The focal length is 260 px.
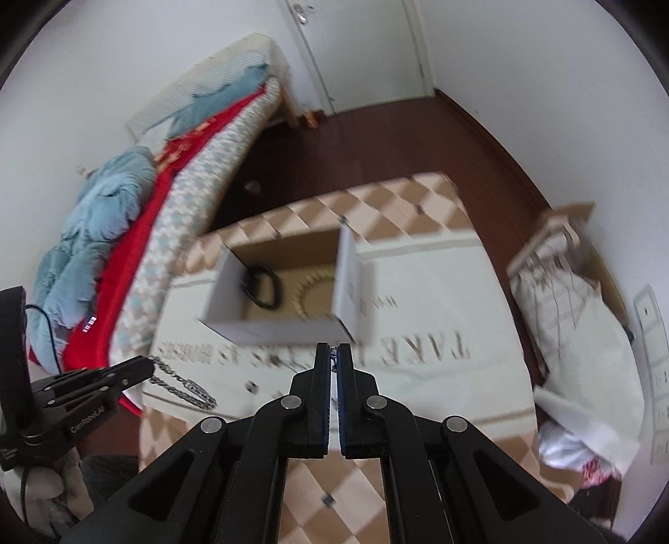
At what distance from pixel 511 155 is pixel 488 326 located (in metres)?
1.120

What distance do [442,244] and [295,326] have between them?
222mm

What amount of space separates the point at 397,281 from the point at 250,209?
48.74 inches

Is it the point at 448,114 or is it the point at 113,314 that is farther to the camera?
the point at 448,114

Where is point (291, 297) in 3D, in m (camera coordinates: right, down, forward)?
(-0.058, 0.018, 0.355)

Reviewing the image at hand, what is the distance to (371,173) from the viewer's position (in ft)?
3.906

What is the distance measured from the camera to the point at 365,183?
3.804ft

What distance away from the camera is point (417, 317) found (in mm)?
285

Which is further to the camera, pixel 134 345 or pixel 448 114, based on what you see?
pixel 448 114

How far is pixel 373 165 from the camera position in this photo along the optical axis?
48.30 inches

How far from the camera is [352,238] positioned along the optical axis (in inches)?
12.00

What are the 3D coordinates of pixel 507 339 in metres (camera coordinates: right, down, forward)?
(0.195, 0.061, 0.235)

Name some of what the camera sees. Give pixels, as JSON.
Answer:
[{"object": "thick silver chain", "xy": [184, 383]}]

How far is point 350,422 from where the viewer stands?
75 millimetres

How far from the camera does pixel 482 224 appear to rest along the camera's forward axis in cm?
84.7

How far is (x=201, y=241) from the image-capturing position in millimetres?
517

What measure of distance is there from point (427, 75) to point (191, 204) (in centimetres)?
199.9

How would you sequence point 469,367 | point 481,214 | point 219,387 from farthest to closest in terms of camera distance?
point 481,214 → point 219,387 → point 469,367
